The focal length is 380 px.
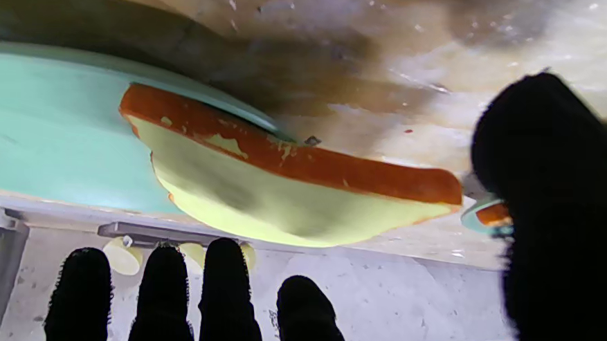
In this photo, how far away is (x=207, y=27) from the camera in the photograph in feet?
0.325

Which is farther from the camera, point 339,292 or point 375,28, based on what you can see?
point 339,292

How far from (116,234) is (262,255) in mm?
202

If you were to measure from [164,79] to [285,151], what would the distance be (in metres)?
0.041

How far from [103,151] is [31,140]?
0.107 feet

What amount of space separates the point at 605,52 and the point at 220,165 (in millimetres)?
112

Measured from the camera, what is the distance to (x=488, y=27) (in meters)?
0.102

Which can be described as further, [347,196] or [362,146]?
[362,146]

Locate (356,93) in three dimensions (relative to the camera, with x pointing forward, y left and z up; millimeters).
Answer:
(136, -18, 27)

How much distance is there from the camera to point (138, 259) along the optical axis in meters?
0.391

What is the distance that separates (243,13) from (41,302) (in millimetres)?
368

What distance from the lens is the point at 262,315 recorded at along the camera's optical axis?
0.501 metres

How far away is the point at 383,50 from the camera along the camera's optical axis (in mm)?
111

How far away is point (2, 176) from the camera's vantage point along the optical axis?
186mm

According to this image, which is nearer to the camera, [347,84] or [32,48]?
[32,48]

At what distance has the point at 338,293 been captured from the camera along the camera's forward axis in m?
0.591

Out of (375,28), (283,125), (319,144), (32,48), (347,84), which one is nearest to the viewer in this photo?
(32,48)

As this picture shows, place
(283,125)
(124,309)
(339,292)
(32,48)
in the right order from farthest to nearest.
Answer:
(339,292), (124,309), (283,125), (32,48)

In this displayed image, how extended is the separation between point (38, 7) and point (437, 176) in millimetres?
120

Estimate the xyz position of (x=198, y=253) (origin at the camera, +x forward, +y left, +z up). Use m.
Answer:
(0.436, 0.124, -0.098)

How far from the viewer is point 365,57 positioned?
0.114m

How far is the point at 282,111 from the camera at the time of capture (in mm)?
149

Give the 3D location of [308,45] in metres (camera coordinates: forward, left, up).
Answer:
(0.109, -0.001, 0.036)
